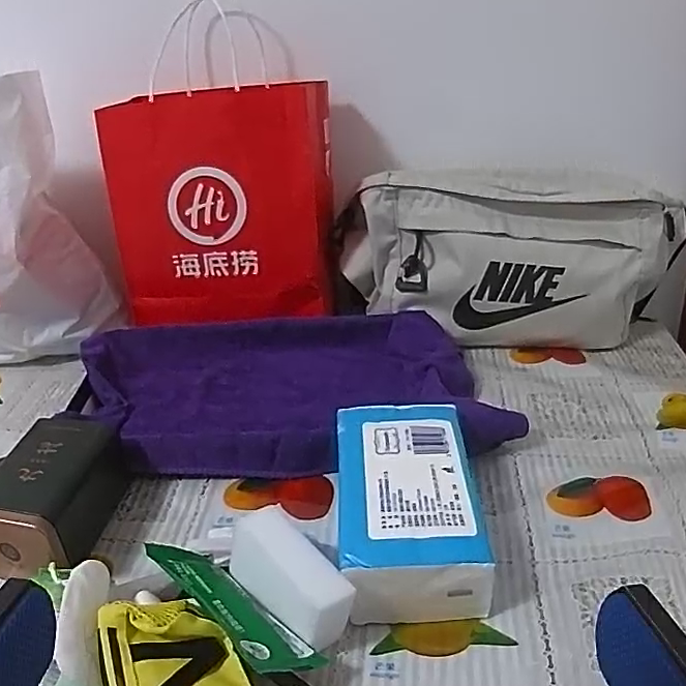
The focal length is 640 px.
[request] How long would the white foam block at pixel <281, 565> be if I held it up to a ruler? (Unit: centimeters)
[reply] ~8.9 cm
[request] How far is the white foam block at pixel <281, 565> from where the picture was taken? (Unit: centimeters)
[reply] ~34.7 cm
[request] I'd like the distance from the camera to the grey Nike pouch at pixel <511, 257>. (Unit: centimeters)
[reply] ~61.5 cm
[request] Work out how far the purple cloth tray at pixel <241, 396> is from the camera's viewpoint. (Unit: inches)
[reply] ~23.6 in
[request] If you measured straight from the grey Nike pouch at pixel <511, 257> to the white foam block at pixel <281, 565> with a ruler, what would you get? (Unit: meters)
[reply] ~0.416 m
